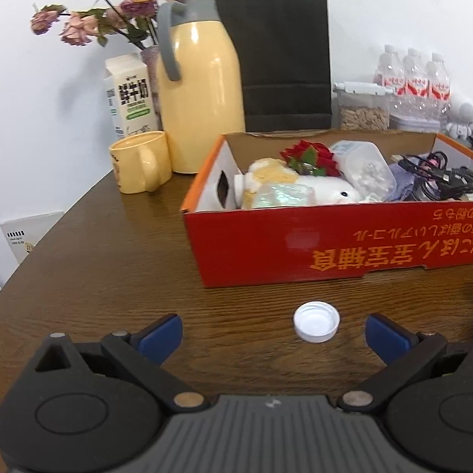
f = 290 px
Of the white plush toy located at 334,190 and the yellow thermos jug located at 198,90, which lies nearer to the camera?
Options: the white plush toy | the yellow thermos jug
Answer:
the white plush toy
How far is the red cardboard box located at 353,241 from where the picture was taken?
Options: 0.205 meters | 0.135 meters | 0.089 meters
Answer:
0.205 meters
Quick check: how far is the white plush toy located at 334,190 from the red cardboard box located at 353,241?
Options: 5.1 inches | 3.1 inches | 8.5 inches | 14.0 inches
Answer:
3.1 inches
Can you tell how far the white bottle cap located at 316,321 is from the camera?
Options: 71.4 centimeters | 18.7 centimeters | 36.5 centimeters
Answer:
18.7 centimeters
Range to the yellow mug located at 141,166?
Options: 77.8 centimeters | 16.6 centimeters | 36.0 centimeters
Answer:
36.0 centimeters
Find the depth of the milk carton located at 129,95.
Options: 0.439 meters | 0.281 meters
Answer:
0.439 meters
